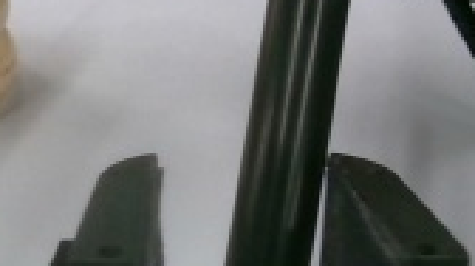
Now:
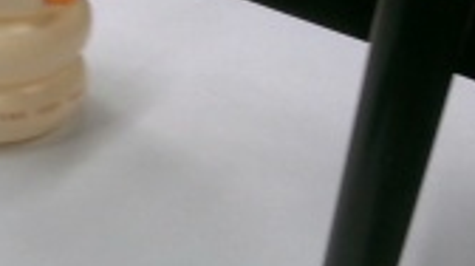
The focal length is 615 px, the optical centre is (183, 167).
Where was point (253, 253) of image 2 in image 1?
[198, 187]
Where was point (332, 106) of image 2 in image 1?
[257, 33]
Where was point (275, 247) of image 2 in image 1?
[218, 178]
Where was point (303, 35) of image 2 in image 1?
out of view
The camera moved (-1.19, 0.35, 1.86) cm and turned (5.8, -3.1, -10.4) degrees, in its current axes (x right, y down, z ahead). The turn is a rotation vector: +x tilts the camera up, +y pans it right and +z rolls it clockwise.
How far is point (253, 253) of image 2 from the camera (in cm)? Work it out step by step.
In image 1: (198, 187)
Lens distortion: small
With the camera's turn undone = (198, 187) rotated by (-5.8, 3.1, 10.4) degrees = (222, 255)
Shift in x = 222 - 253 = -31 px
Pixels from centre = 222 - 183 = 39 px
Depth = (focal length * move right - pixels from centre * move ahead) / shift = (615 * (-1.19) - 39 * 1.86) / (-31) = (-731.85 - 72.54) / (-31) = -804.39 / (-31) = 25.9 cm
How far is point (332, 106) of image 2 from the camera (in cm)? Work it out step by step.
In image 1: (257, 33)
Lens distortion: small
With the camera's turn undone = (257, 33) rotated by (-5.8, 3.1, 10.4) degrees = (307, 114)
Shift in x = 307 - 332 = -25 px
Pixels from centre = 307 - 183 = 124 px
Depth = (focal length * move right - pixels from centre * move ahead) / shift = (615 * (-1.19) - 124 * 1.86) / (-25) = (-731.85 - 230.64) / (-25) = -962.49 / (-25) = 38.5 cm
